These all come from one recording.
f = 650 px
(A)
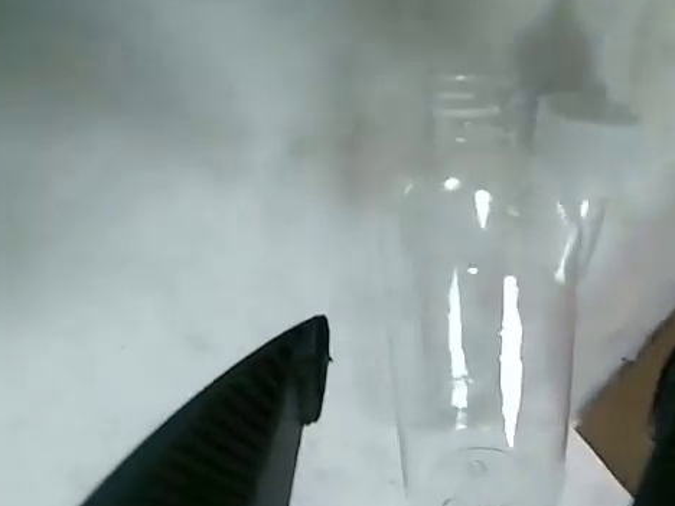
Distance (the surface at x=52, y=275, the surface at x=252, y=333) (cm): 5
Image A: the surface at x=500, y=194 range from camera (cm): 17
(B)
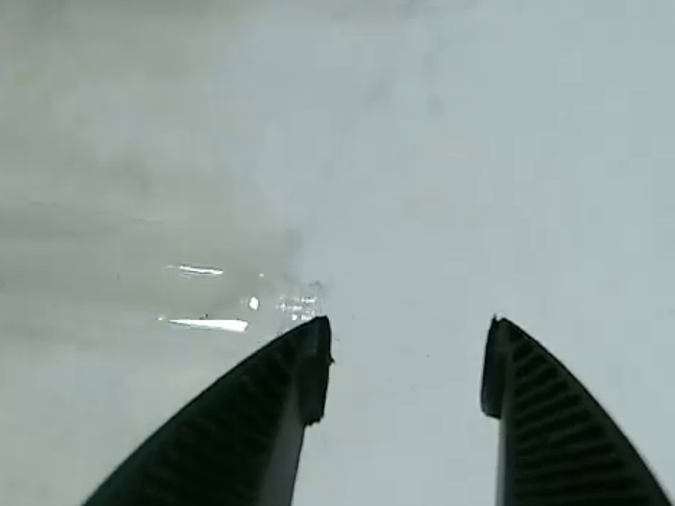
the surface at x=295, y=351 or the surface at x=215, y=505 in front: surface at x=215, y=505
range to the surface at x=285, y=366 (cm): 12
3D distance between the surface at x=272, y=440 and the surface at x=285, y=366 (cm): 2
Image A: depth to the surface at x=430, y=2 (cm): 15
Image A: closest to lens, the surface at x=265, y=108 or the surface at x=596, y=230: surface at x=265, y=108
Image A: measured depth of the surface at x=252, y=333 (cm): 17
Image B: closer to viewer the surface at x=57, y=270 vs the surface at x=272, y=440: surface at x=272, y=440
